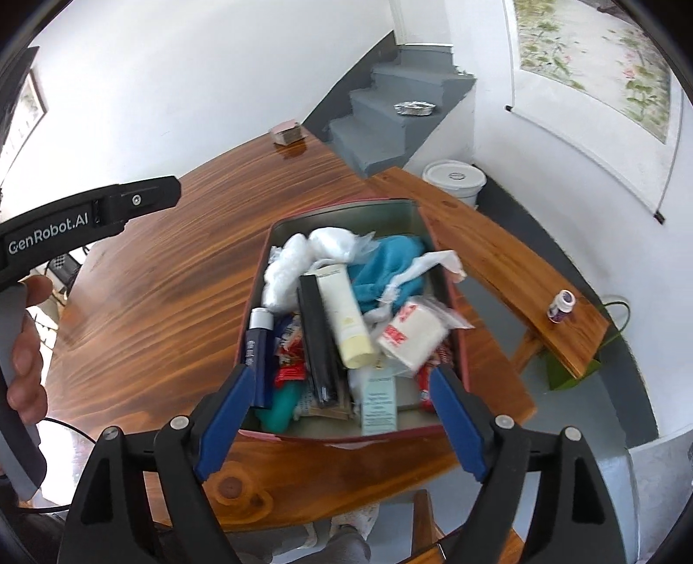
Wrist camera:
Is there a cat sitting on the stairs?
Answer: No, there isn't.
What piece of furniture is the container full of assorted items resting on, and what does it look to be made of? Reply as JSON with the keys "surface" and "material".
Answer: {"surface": "table", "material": "wood"}
I need to know: is the tin seen at column 432, row 244 over 32 centimetres from the camera? True or false?
Answer: false
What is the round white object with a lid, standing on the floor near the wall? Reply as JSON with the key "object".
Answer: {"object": "bucket"}
